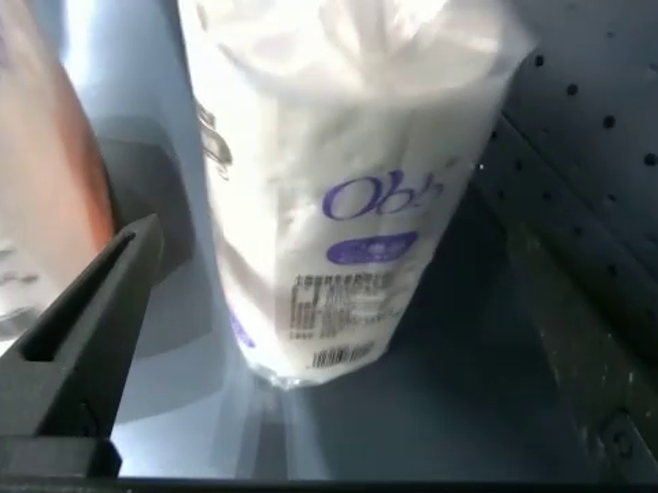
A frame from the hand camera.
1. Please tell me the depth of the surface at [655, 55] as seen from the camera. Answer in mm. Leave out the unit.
180
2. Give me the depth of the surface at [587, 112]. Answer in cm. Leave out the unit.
20.9
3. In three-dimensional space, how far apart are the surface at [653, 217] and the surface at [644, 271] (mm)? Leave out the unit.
24
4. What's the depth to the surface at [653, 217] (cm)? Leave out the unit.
19.2
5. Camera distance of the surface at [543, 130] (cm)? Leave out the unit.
23.1
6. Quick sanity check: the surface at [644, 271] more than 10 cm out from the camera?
Yes
